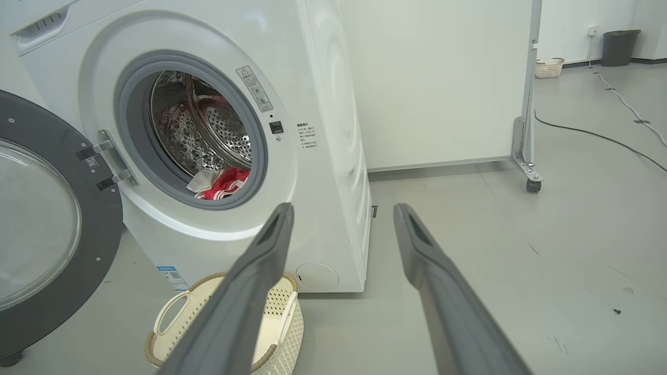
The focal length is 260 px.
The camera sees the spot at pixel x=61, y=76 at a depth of 480 millimetres.
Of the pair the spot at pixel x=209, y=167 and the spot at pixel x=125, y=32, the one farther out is the spot at pixel x=209, y=167.
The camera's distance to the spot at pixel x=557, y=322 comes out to 514 millimetres.
